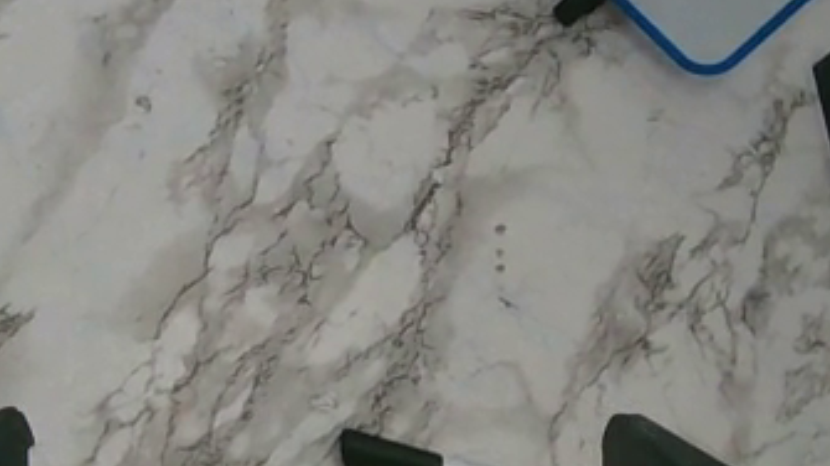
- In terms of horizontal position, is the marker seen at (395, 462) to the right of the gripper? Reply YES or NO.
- YES
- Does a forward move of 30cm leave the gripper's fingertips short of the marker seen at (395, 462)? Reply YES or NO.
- NO
